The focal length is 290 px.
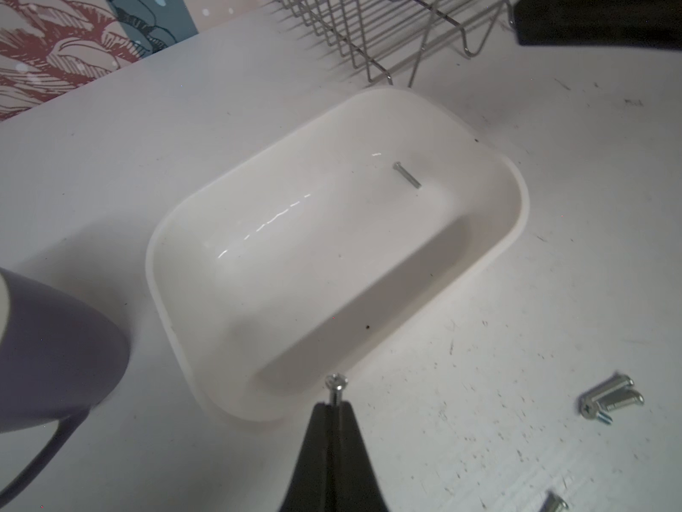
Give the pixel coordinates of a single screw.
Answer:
(336, 385)

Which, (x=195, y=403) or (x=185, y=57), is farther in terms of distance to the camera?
(x=185, y=57)

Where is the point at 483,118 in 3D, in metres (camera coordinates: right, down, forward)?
(0.152, -0.139, 0.310)

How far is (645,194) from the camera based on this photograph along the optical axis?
0.264m

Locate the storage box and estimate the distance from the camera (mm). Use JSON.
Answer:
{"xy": [517, 208], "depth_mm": 191}

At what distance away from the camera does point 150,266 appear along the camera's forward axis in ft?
0.603

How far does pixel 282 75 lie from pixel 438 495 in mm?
416

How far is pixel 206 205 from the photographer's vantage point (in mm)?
218

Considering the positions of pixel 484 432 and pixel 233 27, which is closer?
pixel 484 432

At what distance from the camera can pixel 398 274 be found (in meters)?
0.242

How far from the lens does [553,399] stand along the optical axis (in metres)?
0.203

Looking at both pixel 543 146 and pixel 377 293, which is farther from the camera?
pixel 543 146

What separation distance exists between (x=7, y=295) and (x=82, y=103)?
34.0cm

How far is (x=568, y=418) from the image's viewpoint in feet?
0.652

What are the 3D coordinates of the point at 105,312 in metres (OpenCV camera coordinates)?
(-0.204, 0.045, 0.243)

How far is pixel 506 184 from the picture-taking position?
0.202 metres

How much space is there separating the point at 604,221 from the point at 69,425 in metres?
0.432

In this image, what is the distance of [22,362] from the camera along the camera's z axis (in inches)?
5.55

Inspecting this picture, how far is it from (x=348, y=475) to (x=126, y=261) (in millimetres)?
284
